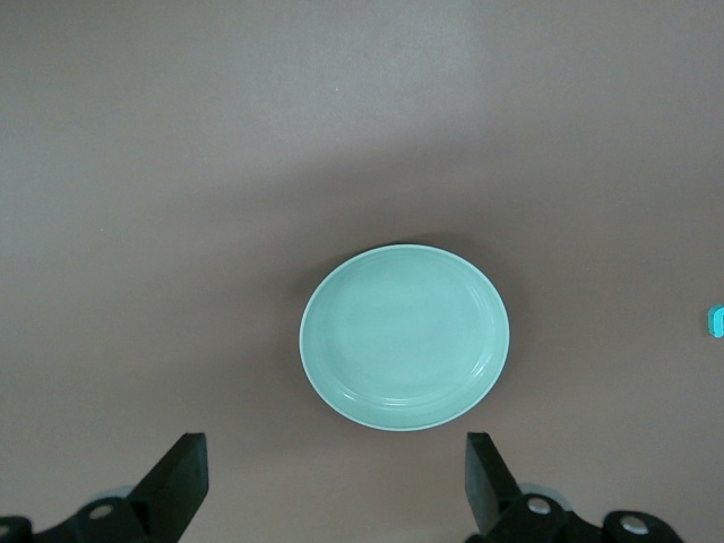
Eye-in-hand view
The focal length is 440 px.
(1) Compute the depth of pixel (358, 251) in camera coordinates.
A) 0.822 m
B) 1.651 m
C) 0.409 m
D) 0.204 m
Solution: C)
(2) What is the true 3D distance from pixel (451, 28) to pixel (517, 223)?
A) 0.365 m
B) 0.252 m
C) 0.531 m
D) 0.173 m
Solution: D)
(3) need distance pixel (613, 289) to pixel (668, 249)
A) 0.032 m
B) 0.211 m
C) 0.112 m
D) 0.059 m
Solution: D)
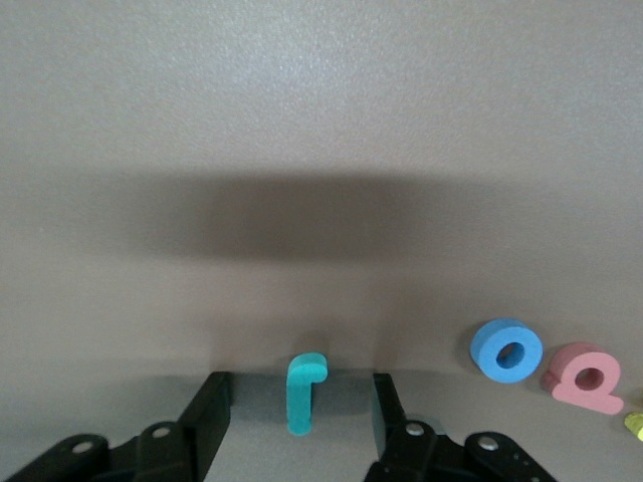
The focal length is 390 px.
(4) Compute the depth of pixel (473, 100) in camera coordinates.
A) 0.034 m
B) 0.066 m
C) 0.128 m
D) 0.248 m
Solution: C)
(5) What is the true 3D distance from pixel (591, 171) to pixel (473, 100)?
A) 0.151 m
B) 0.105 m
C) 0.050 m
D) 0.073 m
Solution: C)
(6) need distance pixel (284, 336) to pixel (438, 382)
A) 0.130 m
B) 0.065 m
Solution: B)
